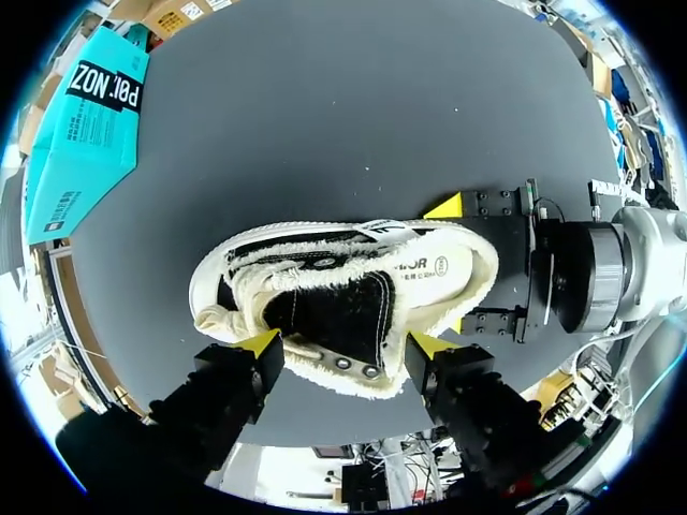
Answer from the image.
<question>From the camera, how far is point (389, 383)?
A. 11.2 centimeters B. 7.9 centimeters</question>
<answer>A</answer>
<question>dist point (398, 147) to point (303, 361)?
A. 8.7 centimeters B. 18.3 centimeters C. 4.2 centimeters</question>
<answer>B</answer>
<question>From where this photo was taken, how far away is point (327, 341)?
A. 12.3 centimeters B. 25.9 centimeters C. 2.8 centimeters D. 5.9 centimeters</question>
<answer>A</answer>
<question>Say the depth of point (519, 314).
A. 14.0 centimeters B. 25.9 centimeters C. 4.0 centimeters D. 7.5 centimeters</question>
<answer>A</answer>
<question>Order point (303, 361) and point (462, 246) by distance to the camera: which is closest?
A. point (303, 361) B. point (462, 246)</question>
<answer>A</answer>
